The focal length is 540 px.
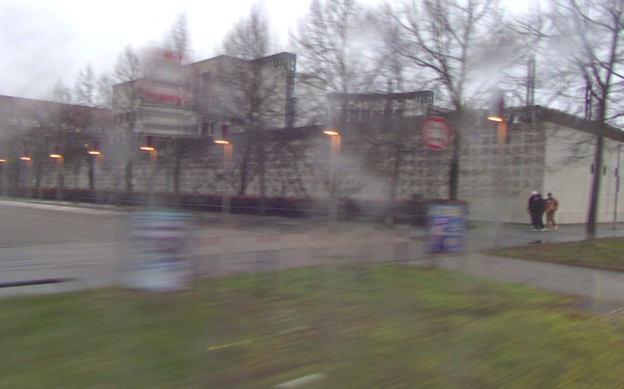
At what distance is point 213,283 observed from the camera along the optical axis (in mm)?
7585

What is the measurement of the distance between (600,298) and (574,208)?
27.4m

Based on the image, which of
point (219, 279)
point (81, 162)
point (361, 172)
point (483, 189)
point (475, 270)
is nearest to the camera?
point (219, 279)

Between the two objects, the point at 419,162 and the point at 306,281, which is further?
the point at 419,162

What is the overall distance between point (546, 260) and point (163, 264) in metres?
8.63

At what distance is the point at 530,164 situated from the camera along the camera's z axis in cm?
3147

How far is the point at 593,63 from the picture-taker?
16.0 meters

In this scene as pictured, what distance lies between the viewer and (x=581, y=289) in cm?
919

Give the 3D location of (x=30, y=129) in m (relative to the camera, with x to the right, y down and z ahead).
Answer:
(-30.22, -6.81, 55.03)

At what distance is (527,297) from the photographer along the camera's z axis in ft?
26.3

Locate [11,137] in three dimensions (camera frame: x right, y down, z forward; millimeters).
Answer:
(-30976, -5729, 52507)

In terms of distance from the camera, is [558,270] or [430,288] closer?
[430,288]

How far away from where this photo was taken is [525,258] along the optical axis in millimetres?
13222

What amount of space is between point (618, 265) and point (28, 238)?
13.0 meters

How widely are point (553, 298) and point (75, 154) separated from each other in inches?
1988

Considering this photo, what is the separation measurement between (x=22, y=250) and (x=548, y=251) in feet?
40.3

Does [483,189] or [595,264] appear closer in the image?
[595,264]

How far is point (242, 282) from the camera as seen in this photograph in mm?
7522

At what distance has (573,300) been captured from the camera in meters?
8.16

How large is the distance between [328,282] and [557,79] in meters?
13.3

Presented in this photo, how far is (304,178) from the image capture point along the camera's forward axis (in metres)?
43.1

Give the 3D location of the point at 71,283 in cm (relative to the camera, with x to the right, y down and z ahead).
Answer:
(-340, 122, 731)

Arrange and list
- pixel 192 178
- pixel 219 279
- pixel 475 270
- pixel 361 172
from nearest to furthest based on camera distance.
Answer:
pixel 219 279 → pixel 475 270 → pixel 361 172 → pixel 192 178
